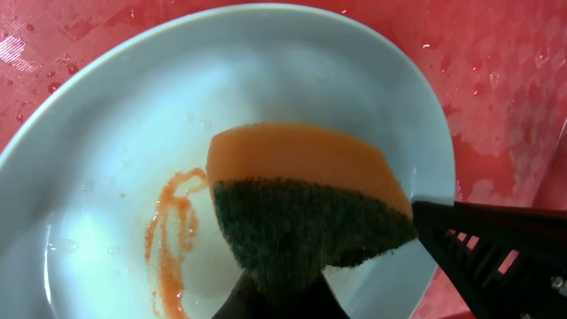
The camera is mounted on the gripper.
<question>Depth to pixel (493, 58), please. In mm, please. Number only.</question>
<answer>167</answer>
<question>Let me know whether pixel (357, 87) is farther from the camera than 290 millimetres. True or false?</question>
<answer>False.</answer>
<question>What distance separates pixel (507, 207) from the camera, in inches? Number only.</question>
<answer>5.3</answer>
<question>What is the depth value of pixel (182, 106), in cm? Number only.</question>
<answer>9.8</answer>
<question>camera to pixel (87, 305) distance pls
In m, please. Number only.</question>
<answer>0.106</answer>
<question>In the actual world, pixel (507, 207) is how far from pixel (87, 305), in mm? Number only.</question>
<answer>184</answer>
